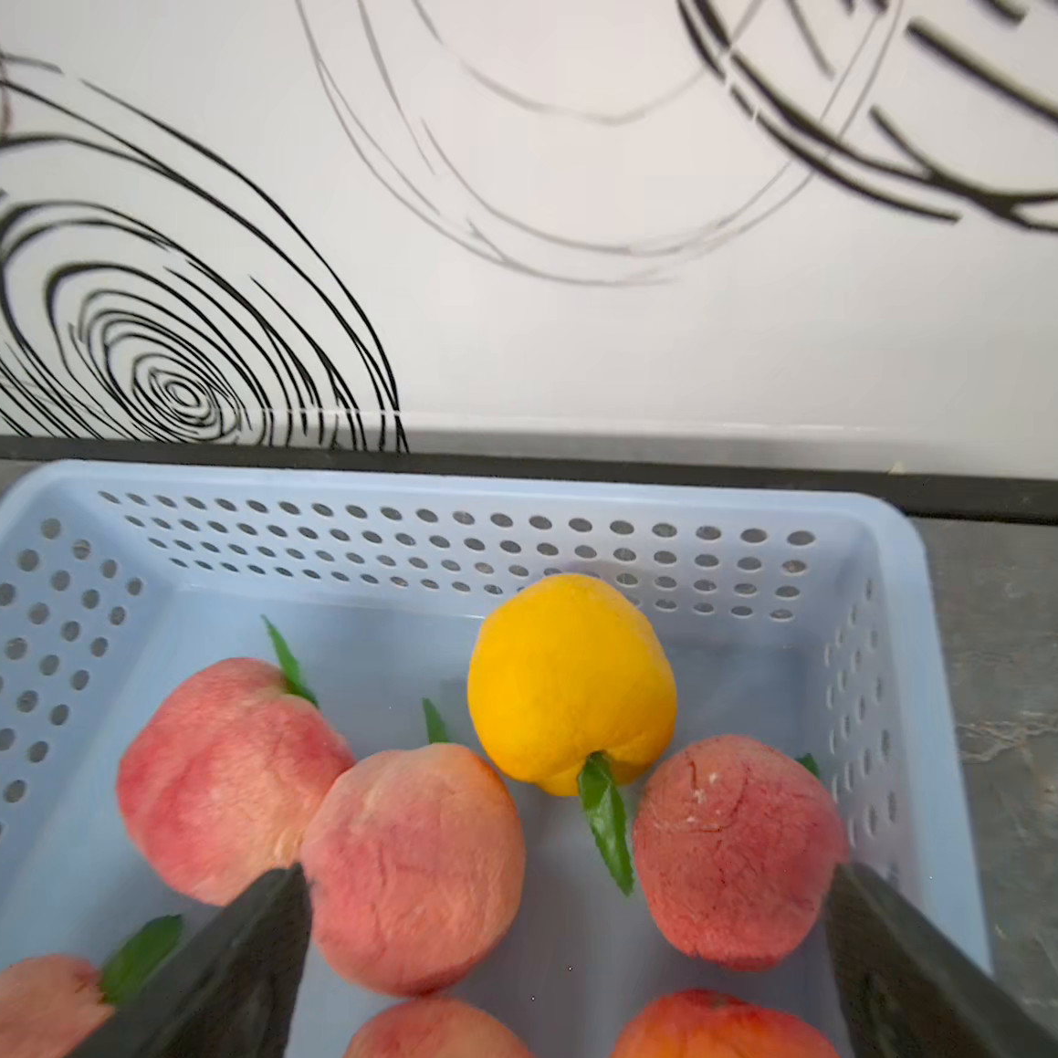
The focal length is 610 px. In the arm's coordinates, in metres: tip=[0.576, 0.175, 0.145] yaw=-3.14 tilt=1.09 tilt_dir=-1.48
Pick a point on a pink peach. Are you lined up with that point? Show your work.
Pink peach: pixel (741, 842)
Where the gripper would land if lowered straight down: (639, 957)
Offset right in the picture ≈ 0.033 m
Offset up in the picture ≈ 0.021 m
Picture right, in the arm's axes = (cos(yaw), sin(yaw)) = (cos(-3.14), sin(-3.14)) = (-1.000, -0.002)
Picture up, in the arm's axes = (-sin(yaw), cos(yaw)) = (0.002, -1.000)
Move = offset right × picture right + offset up × picture up = 0.033 × (-1.000, -0.002) + 0.021 × (0.002, -1.000) = (-0.033, -0.021) m
New position = tip + move = (0.576, 0.175) + (-0.033, -0.021) = (0.543, 0.154) m
Length of the move = √((-0.033)² + (-0.021)²) = 0.039 m
Lined up (within 0.02 m)? 0.039 ≥ 0.02, so no
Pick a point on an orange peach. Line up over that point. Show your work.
Orange peach: pixel (698, 1043)
Where the gripper would land if lowered straight down: (639, 957)
Offset right in the picture ≈ 0.017 m
Offset up in the picture ≈ -0.019 m
Picture right, in the arm's axes = (cos(yaw), sin(yaw)) = (cos(-3.14), sin(-3.14)) = (-1.000, -0.002)
Picture up, in the arm's axes = (-sin(yaw), cos(yaw)) = (0.002, -1.000)
Move = offset right × picture right + offset up × picture up = 0.017 × (-1.000, -0.002) + (-0.019) × (0.002, -1.000) = (-0.017, 0.019) m
New position = tip + move = (0.576, 0.175) + (-0.017, 0.019) = (0.559, 0.194) m
Length of the move = √((-0.017)² + 0.019²) = 0.025 m
Already lined up (within 0.02 m)? 0.025 ≥ 0.02, so no
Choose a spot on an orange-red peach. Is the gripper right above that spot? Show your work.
Orange-red peach: pixel (235, 759)
Where the gripper would land if lowered straight down: (639, 957)
Offset right in the picture ≈ -0.119 m
Offset up in the picture ≈ 0.046 m
Picture right, in the arm's axes = (cos(yaw), sin(yaw)) = (cos(-3.14), sin(-3.14)) = (-1.000, -0.002)
Picture up, in the arm's axes = (-sin(yaw), cos(yaw)) = (0.002, -1.000)
Move = offset right × picture right + offset up × picture up = -0.119 × (-1.000, -0.002) + 0.046 × (0.002, -1.000) = (0.119, -0.046) m
New position = tip + move = (0.576, 0.175) + (0.119, -0.046) = (0.695, 0.129) m
Length of the move = √(0.119² + (-0.046)²) = 0.128 m
Lined up (within 0.02 m)? 0.128 ≥ 0.02, so no
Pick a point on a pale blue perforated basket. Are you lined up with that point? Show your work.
Pale blue perforated basket: pixel (114, 580)
Where the gripper would land if lowered straight down: (639, 957)
Offset right in the picture ≈ -0.233 m
Offset up in the picture ≈ 0.137 m
Picture right, in the arm's axes = (cos(yaw), sin(yaw)) = (cos(-3.14), sin(-3.14)) = (-1.000, -0.002)
Picture up, in the arm's axes = (-sin(yaw), cos(yaw)) = (0.002, -1.000)
Move = offset right × picture right + offset up × picture up = -0.233 × (-1.000, -0.002) + 0.137 × (0.002, -1.000) = (0.233, -0.137) m
New position = tip + move = (0.576, 0.175) + (0.233, -0.137) = (0.809, 0.038) m
Length of the move = √(0.233² + (-0.137)²) = 0.270 m
Lined up (within 0.02 m)? 0.270 ≥ 0.02, so no
